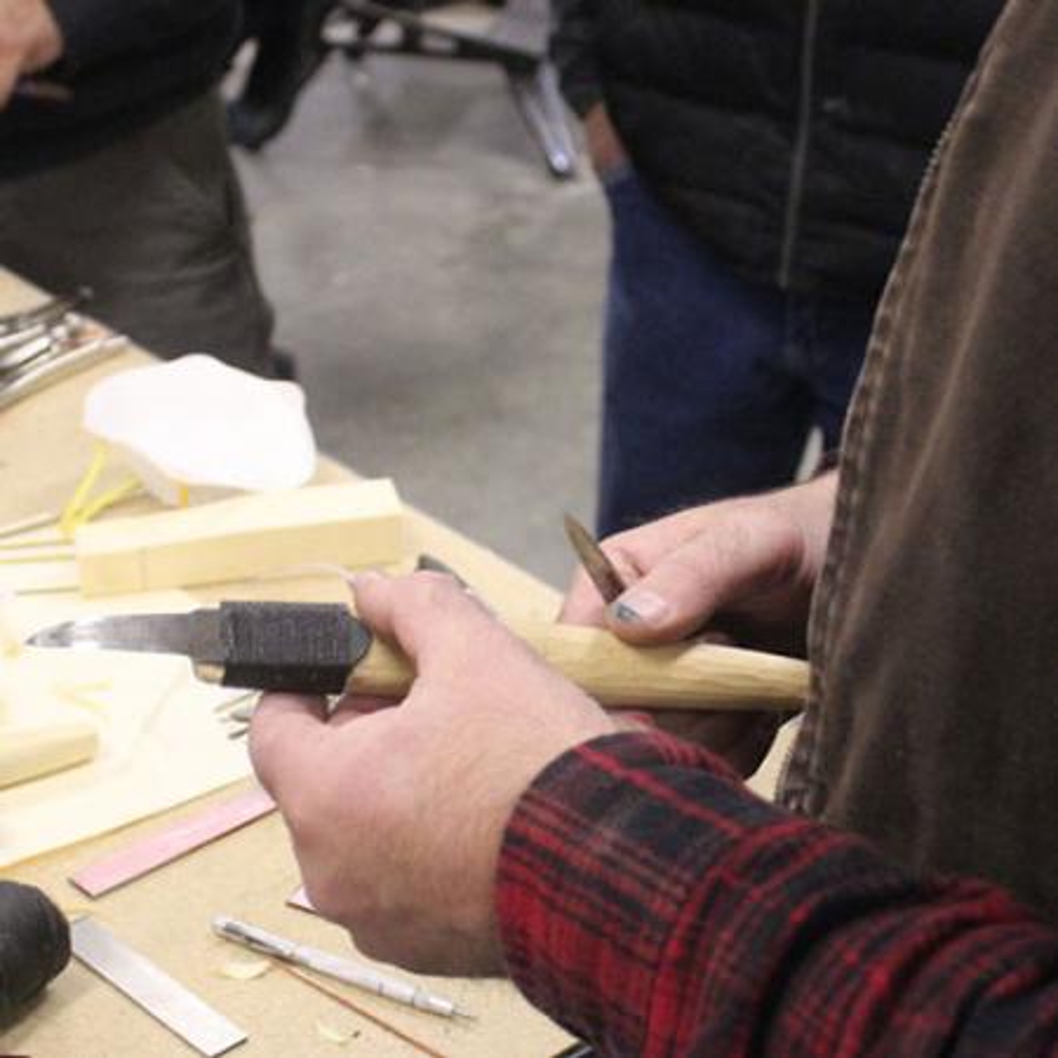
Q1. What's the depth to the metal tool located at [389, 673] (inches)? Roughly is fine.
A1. Approximately 39 inches.

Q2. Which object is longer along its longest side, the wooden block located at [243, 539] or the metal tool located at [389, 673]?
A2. the metal tool

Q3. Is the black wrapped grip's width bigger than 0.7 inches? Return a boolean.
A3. true

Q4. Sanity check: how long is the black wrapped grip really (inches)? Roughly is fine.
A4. About 2 inches.

